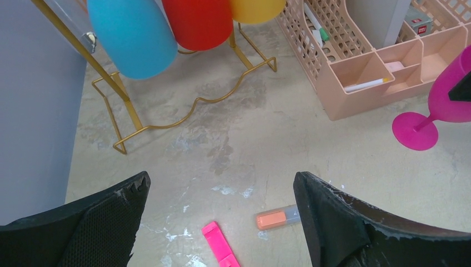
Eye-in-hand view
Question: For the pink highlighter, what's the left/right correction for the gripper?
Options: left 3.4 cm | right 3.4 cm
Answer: left 3.4 cm

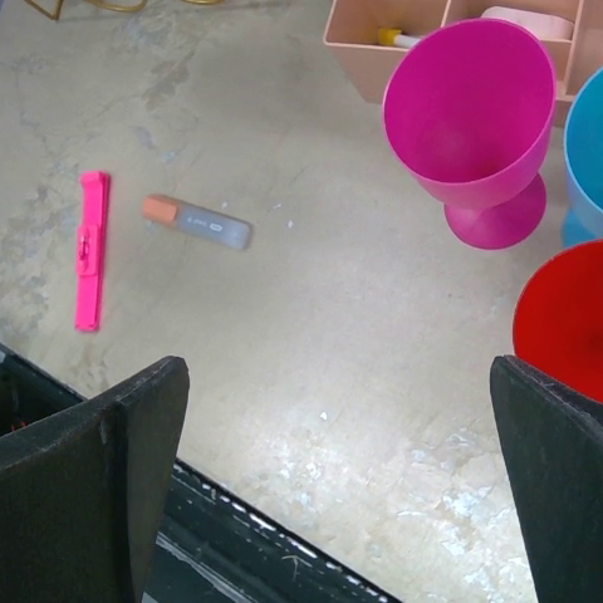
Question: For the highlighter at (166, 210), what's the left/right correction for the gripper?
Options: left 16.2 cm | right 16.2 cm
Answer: left 16.2 cm

